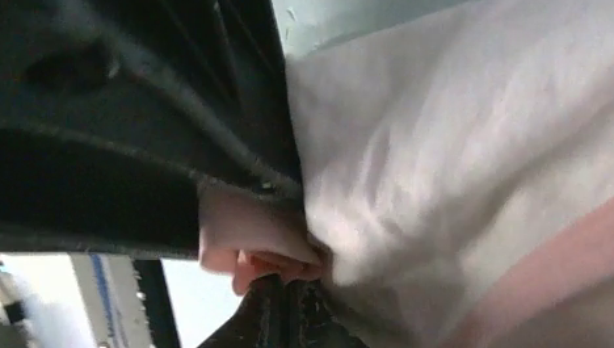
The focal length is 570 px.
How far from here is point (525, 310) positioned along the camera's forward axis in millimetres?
84

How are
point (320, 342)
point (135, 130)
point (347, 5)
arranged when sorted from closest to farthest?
point (135, 130)
point (320, 342)
point (347, 5)

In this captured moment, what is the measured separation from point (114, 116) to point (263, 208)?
51 millimetres

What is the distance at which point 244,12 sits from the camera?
107mm

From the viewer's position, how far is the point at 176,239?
106 mm

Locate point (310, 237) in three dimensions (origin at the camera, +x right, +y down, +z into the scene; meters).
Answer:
(0.001, 0.013, 0.116)

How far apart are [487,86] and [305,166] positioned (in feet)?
0.124

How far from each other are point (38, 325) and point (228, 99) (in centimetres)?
64.3

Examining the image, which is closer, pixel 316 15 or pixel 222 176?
pixel 222 176

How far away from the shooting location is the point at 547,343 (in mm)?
86

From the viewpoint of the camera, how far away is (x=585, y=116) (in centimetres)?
7.5

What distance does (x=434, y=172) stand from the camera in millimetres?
87

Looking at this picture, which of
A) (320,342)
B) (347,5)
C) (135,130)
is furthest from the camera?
(347,5)

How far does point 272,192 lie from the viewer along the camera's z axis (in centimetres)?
10.4

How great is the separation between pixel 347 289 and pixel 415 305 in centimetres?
1.5

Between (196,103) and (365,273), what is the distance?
0.046 meters

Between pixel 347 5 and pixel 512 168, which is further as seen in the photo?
pixel 347 5

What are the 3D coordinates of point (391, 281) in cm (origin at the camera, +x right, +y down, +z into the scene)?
(1.5, 1.9, 10.1)

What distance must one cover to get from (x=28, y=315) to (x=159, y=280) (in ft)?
1.625

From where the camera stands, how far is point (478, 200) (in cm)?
8.6

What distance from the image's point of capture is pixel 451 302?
3.67 inches

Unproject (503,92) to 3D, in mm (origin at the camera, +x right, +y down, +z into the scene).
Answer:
(27, -11, 80)
